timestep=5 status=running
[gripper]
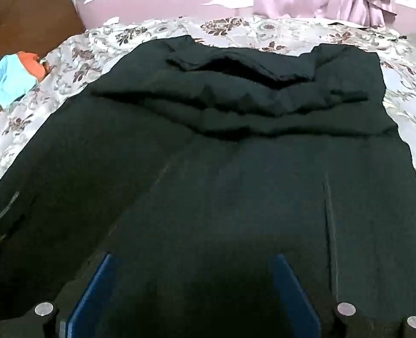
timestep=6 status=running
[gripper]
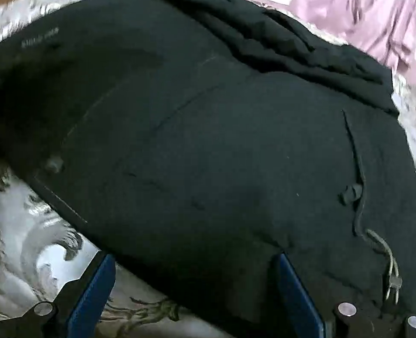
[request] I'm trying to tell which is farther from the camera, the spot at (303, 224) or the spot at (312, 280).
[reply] The spot at (303, 224) lies farther out.
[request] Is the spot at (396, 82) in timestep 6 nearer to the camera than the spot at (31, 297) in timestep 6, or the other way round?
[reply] The spot at (31, 297) in timestep 6 sits closer.
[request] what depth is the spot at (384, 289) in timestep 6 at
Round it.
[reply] Depth: 14 cm.
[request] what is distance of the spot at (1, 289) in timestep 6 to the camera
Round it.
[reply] It's about 14 cm away.
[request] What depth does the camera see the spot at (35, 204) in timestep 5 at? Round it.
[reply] Around 26 cm.
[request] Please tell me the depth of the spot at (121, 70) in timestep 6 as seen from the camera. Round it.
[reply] The depth is 22 cm.
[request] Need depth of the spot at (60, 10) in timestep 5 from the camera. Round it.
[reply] The spot at (60, 10) in timestep 5 sits about 116 cm away.
